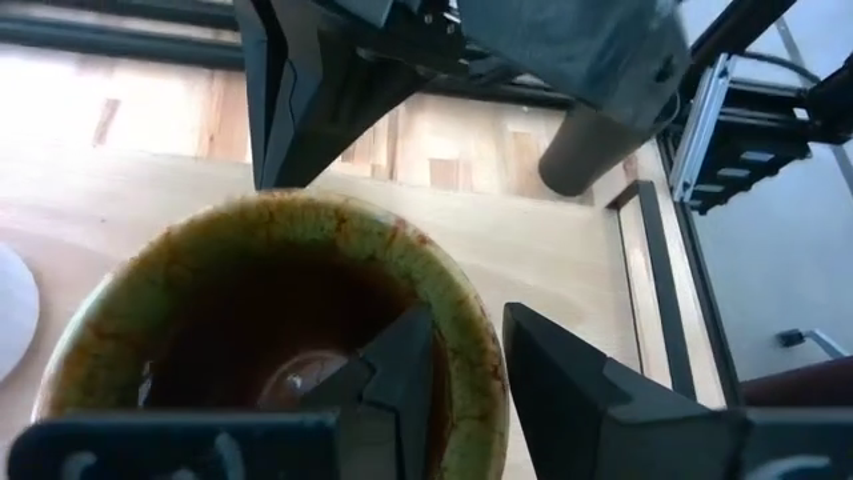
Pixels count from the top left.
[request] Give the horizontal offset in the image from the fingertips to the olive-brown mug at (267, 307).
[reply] Left by 5.5 centimetres
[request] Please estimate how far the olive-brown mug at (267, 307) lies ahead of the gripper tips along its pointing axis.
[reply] 0.9 centimetres
